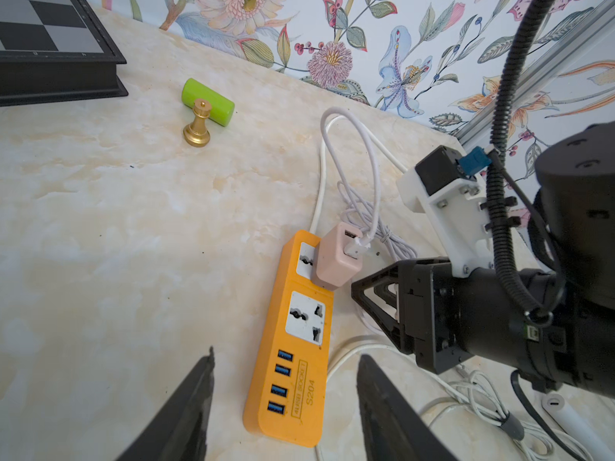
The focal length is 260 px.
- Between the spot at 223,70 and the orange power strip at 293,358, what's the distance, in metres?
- About 0.387 metres
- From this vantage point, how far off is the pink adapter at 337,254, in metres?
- About 0.207 metres
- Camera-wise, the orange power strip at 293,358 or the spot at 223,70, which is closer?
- The orange power strip at 293,358
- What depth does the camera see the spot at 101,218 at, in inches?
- About 7.9 inches
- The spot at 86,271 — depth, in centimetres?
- About 18.1 centimetres
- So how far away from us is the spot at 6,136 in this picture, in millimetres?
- About 194 millimetres
